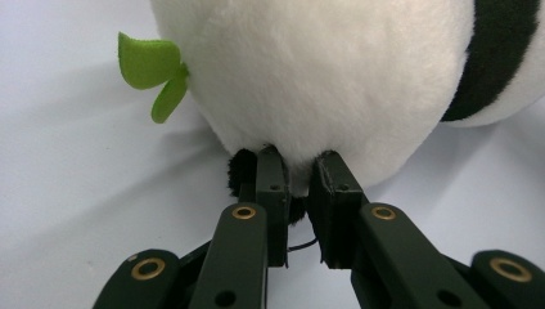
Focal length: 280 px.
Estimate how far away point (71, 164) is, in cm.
11.8
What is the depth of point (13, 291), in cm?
9.3
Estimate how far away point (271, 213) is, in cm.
7.8
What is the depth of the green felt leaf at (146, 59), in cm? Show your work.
Real span ~ 1.5 cm
Edge pixels: (142, 87), (150, 40)
Span in pixels = sqrt((150 - 142)**2 + (87 - 40)**2) = 48 px
Distance from the camera = focal length * real span / span in pixels = 280 * 1.5 / 48 = 8.8 cm
